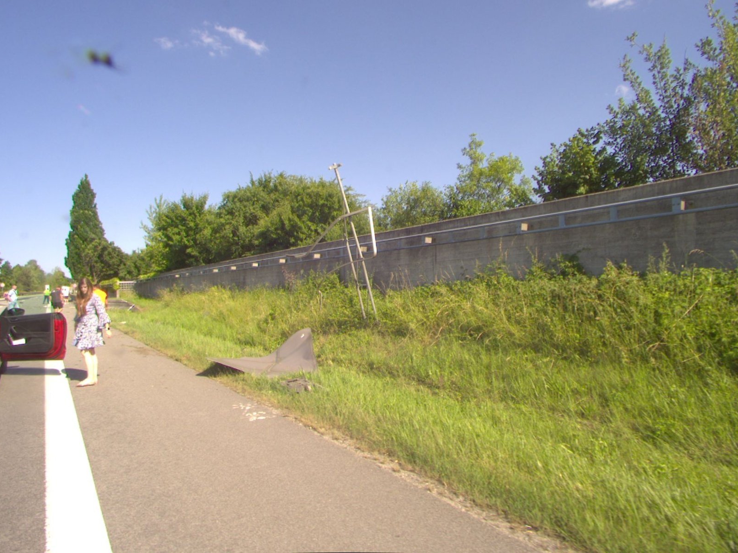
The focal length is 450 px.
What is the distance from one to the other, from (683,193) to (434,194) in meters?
6.17

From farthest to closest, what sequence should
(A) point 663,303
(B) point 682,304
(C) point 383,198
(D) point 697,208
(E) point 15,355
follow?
(C) point 383,198 > (E) point 15,355 > (D) point 697,208 > (A) point 663,303 > (B) point 682,304

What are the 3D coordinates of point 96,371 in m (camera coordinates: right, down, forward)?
(-4.44, 1.48, 7.13)

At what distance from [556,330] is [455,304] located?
2.35 meters

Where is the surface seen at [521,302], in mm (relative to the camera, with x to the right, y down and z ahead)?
(2537, 421, 7702)

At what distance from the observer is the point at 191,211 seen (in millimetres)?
29072

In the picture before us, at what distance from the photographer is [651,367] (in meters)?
5.66

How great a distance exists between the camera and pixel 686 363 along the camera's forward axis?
17.9 ft

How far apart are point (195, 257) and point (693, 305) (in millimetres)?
29814

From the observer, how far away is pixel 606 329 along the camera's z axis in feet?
20.8

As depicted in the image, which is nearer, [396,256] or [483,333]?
[483,333]

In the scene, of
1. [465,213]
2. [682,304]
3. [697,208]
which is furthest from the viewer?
[465,213]

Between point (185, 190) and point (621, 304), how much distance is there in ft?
93.6

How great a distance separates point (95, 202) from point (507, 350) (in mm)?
62080

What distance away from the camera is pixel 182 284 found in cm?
2824

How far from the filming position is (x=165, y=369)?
8.41 meters

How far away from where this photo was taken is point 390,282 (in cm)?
1182

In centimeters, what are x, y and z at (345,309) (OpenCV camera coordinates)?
(-60, 81, 1151)

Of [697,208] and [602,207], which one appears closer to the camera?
[697,208]

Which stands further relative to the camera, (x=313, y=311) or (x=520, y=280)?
(x=313, y=311)

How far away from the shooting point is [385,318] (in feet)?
33.0

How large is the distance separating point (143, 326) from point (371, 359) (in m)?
11.6

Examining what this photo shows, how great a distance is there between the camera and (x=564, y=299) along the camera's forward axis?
7.25m
